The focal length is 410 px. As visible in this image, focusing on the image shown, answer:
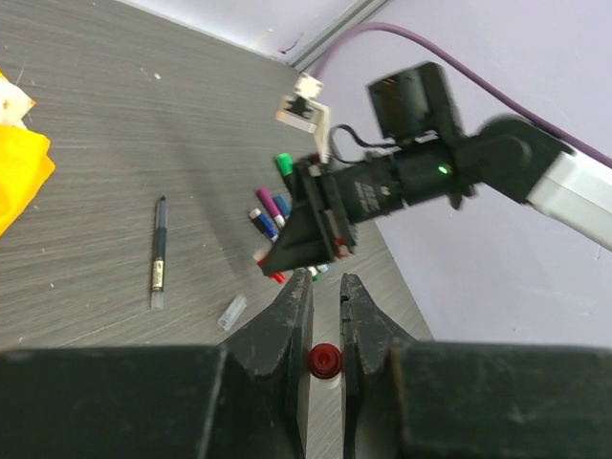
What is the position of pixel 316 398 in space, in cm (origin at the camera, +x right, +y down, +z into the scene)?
(1.3, 18.7, 45.5)

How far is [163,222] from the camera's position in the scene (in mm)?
399

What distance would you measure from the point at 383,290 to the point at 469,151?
1.339 ft

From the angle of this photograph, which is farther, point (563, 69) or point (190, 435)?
point (563, 69)

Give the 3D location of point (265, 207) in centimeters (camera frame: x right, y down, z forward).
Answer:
(-5.2, -2.8, 54.5)

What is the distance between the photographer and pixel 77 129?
0.381 m

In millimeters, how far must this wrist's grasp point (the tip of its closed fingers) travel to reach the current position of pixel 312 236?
246

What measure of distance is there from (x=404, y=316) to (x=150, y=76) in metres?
0.538

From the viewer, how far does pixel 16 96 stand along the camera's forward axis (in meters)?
0.321

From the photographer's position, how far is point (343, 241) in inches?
14.77

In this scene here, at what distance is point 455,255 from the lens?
2.463 feet

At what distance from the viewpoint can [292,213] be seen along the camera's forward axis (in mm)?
394

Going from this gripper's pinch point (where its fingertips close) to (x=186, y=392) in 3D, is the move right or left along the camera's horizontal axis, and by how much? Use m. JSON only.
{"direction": "left", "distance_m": 0.017}

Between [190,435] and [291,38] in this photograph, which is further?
[291,38]

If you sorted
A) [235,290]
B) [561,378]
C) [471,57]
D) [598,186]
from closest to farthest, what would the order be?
[561,378], [598,186], [235,290], [471,57]

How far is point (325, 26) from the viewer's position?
2.625 feet

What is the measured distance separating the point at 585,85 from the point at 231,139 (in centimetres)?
55.1

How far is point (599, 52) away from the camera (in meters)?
0.607

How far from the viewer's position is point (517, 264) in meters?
0.699

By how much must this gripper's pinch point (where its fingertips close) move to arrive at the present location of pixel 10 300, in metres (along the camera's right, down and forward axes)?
(-0.201, 0.028, 0.132)

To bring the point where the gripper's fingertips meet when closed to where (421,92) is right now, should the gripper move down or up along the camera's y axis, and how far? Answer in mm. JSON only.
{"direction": "up", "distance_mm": 135}

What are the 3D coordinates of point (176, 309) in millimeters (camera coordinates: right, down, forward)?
(-115, 71, 374)

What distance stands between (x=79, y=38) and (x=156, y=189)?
0.176 meters

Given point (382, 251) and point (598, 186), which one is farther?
point (382, 251)

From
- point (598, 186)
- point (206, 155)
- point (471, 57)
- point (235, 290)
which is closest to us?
point (598, 186)

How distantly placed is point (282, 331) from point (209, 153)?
44.7 cm

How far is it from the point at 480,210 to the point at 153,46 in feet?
1.881
